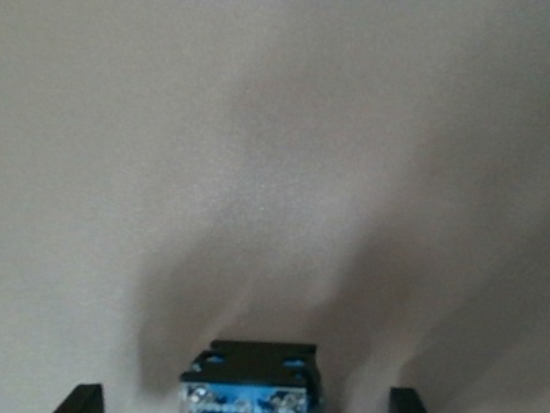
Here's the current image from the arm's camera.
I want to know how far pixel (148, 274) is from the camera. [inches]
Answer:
6.4 in
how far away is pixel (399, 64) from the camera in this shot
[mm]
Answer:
141 mm
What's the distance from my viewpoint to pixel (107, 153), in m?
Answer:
0.161 m
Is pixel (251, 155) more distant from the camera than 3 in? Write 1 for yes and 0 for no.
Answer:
1
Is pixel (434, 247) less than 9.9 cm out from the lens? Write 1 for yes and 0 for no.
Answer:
0
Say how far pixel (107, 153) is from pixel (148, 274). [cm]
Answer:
4.0 cm
